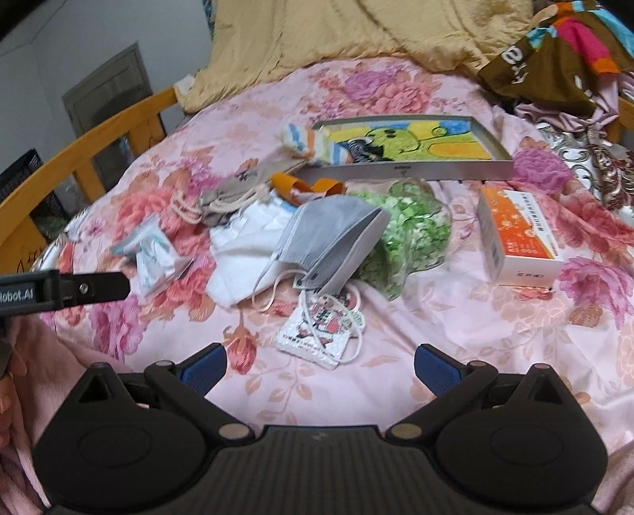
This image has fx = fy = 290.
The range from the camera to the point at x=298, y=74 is 70.1 centimetres.
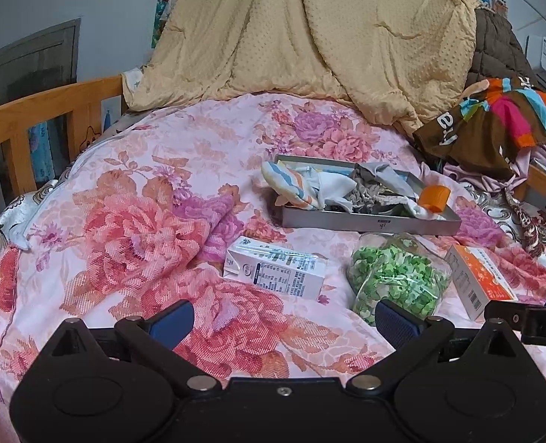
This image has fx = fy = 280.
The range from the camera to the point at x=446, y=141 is 70.8 centimetres.
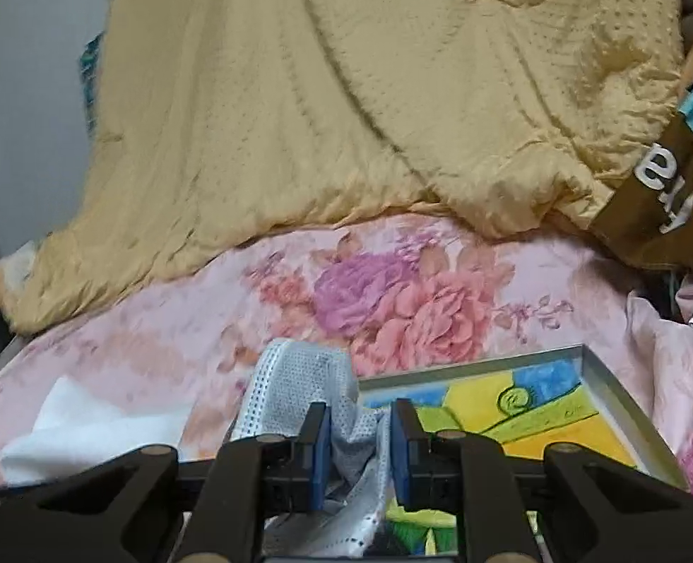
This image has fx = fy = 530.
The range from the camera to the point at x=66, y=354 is 53.8 centimetres.
